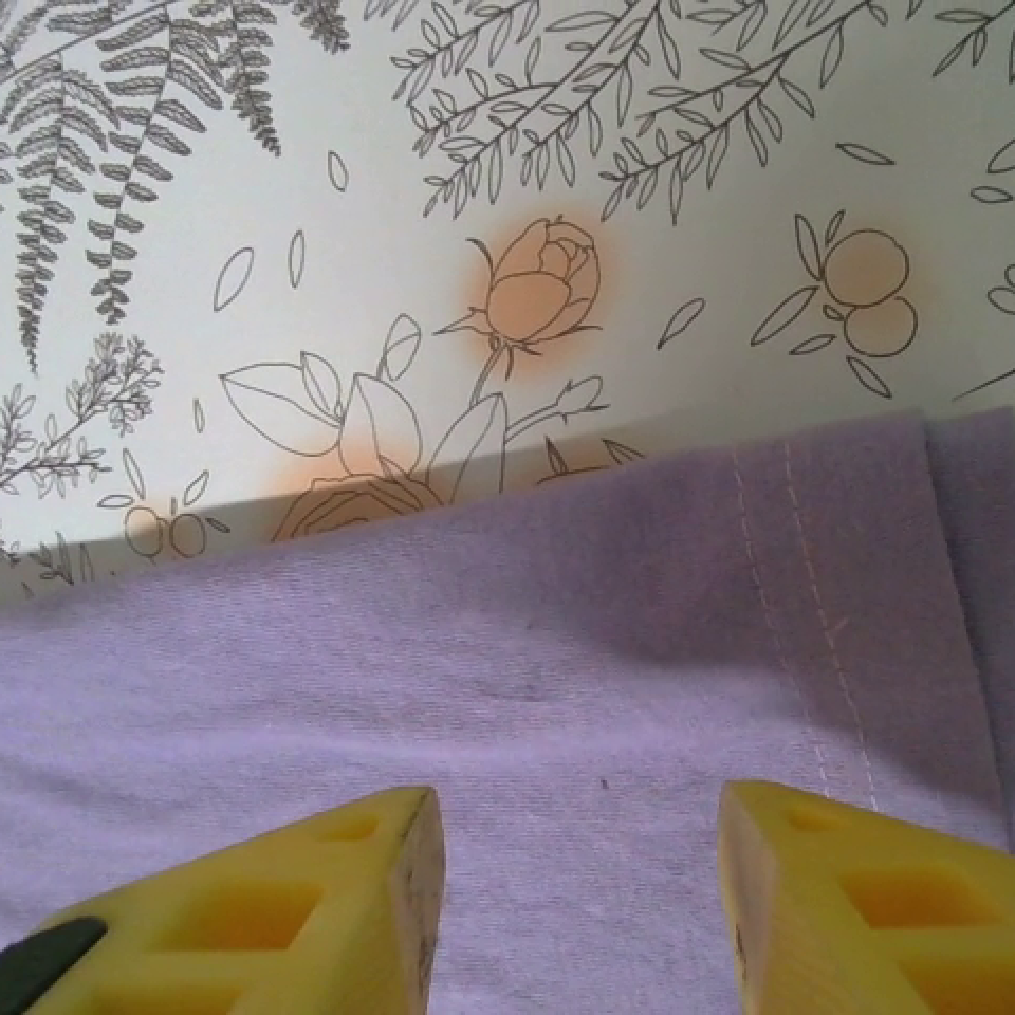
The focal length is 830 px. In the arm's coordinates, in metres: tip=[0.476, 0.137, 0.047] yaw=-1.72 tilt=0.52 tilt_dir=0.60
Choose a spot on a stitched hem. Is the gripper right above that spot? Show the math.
Stitched hem: pixel (798, 612)
Spot straight below the gripper: (648, 739)
Error right in the picture ≈ 0.021 m
Error up in the picture ≈ 0.020 m
Picture right, in the arm's axes = (cos(yaw), sin(yaw)) = (cos(-1.72), sin(-1.72)) = (-0.149, -0.989)
Picture up, in the arm's axes = (-sin(yaw), cos(yaw)) = (0.989, -0.149)
Move = error right × picture right + error up × picture up = 0.021 × (-0.149, -0.989) + 0.020 × (0.989, -0.149) = (0.017, -0.024) m
New position = tip + move = (0.476, 0.137) + (0.017, -0.024) = (0.493, 0.113) m
Length of the move = √(0.017² + (-0.024)²) = 0.029 m
Lined up (within 0.02 m)? 0.029 ≥ 0.02, so no
